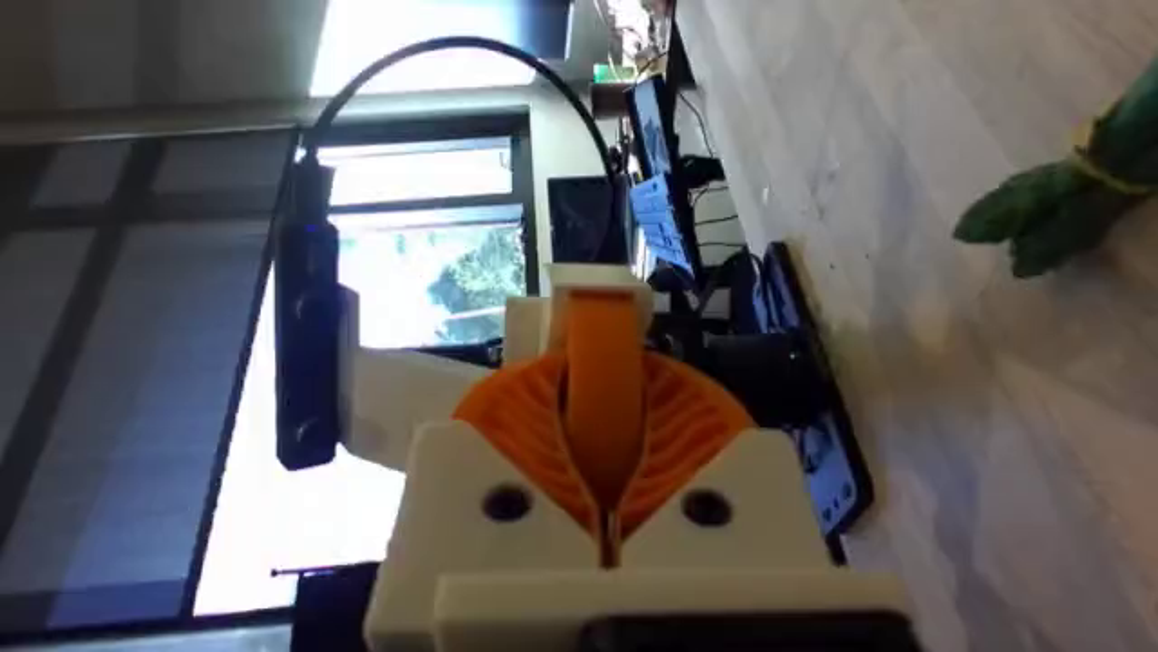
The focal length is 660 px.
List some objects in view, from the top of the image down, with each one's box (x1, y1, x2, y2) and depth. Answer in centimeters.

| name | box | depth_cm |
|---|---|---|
| green leafy vegetable bundle | [954, 60, 1158, 277] | 19.9 |
| window | [194, 116, 537, 616] | 317.4 |
| window | [0, 129, 297, 641] | 275.2 |

